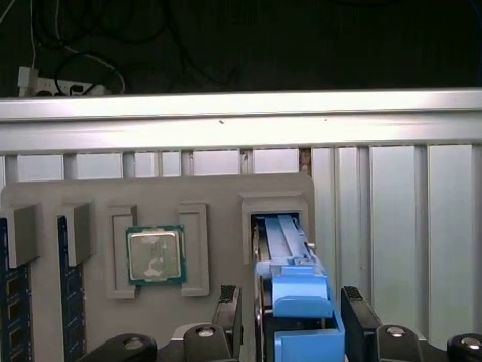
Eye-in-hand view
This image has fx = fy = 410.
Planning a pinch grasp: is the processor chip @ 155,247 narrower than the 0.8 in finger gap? no
